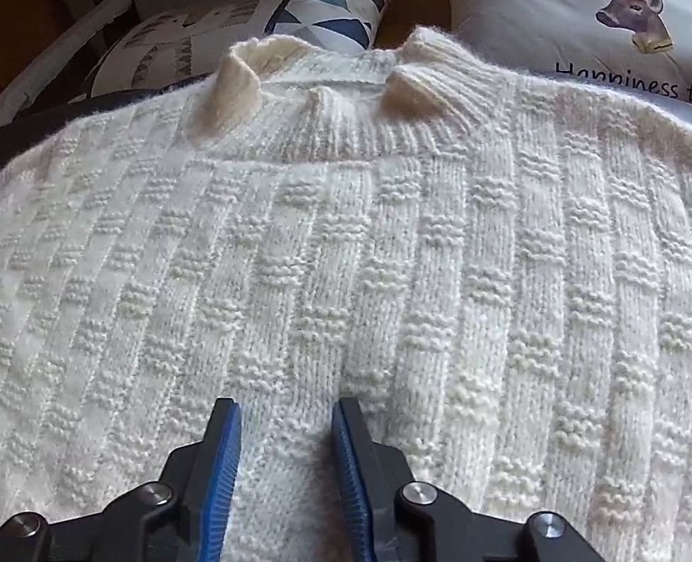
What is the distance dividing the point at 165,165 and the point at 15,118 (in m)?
0.653

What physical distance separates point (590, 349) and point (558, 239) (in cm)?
4.3

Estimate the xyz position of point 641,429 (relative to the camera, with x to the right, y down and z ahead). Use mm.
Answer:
(96, 45, 110)

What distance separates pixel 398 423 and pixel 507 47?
0.461 m

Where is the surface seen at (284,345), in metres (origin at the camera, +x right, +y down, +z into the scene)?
(-0.020, 0.022, 0.145)

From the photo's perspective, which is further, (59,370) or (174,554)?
(59,370)

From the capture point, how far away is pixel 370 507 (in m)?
0.081

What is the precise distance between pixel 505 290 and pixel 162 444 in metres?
0.129

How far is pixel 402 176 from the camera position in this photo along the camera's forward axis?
17.1 cm

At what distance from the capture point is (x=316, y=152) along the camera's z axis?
184 millimetres

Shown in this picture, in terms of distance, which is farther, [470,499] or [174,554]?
[470,499]

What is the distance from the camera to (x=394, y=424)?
12.2 cm

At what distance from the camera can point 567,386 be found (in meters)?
0.125

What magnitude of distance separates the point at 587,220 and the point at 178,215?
6.71 inches

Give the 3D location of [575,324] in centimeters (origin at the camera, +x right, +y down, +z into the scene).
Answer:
(7.9, 1.4, 13.4)

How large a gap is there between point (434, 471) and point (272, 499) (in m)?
0.048

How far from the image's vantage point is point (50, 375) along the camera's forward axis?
0.152 metres

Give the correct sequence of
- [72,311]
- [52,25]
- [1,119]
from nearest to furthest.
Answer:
[72,311] < [1,119] < [52,25]

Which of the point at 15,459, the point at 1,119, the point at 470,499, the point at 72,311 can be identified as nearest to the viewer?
the point at 470,499

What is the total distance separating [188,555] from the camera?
65 millimetres

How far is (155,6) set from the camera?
2.338ft

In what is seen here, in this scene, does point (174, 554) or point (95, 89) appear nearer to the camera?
point (174, 554)

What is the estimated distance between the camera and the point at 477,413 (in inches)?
4.87
